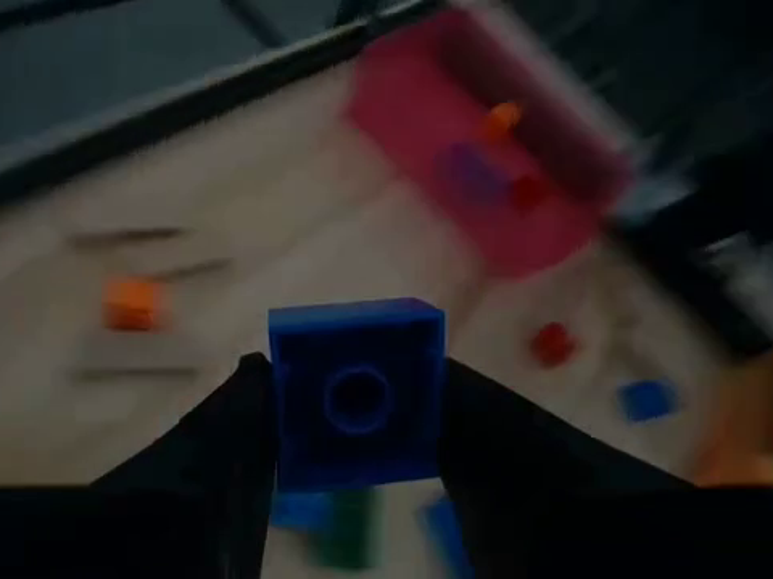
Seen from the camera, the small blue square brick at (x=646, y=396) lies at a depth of 455 millimetres.
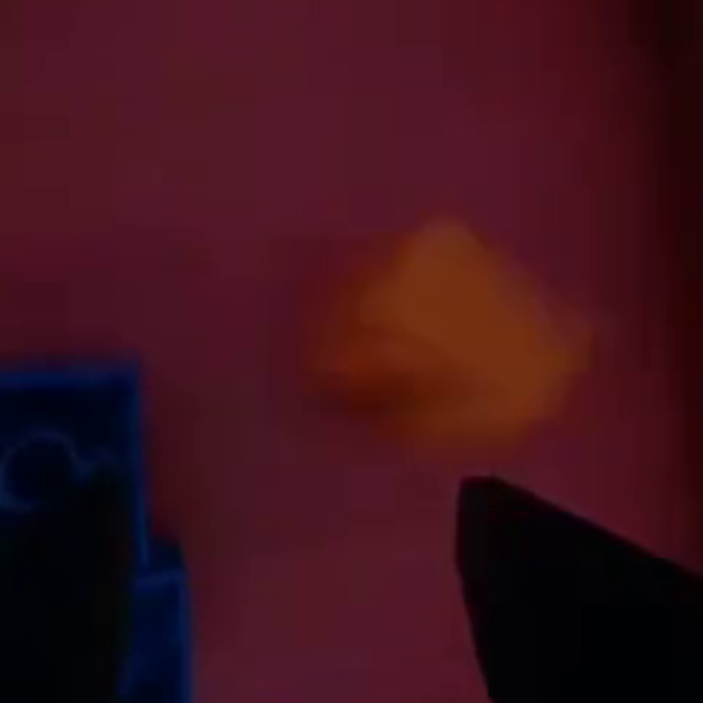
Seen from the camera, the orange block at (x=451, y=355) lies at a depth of 179 millimetres.
